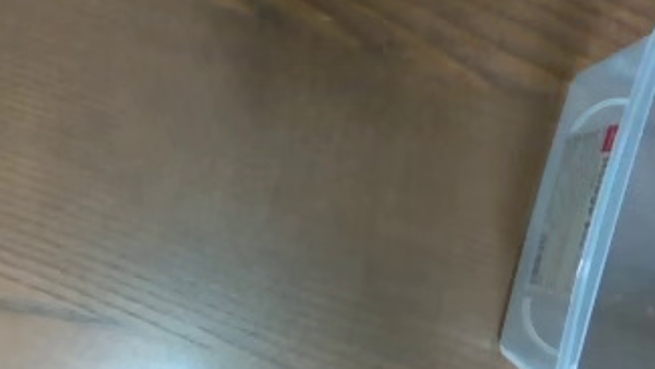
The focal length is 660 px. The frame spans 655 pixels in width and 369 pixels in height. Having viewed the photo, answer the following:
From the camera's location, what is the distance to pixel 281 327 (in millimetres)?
355

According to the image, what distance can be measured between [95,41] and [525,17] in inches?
9.09

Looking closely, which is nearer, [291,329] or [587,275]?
[587,275]

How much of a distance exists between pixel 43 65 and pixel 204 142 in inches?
3.75

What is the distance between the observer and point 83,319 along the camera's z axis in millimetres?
342

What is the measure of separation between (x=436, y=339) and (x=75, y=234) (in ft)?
0.679

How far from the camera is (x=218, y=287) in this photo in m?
0.352

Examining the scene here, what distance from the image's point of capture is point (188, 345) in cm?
34.9

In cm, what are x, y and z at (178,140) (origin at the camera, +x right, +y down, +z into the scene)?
(-8.1, -2.4, 35.1)

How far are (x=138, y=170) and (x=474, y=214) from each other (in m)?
0.185

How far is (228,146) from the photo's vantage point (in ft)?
1.164

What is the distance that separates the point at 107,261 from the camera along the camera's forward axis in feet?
1.131

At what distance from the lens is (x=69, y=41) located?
0.346 metres

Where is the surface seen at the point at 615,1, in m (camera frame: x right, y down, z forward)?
(0.154, -0.097, 0.382)

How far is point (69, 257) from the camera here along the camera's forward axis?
0.342 m

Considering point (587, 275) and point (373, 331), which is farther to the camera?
point (373, 331)

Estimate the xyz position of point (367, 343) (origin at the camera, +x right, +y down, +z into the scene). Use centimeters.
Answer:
(2.2, 8.9, 36.1)

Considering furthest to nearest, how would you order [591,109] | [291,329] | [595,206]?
[291,329] > [591,109] > [595,206]

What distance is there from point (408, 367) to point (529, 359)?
6.5 centimetres

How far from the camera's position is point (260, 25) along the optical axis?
359 millimetres

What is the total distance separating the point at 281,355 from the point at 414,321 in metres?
0.076

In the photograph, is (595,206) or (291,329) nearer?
(595,206)

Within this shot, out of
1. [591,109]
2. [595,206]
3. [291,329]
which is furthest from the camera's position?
[291,329]
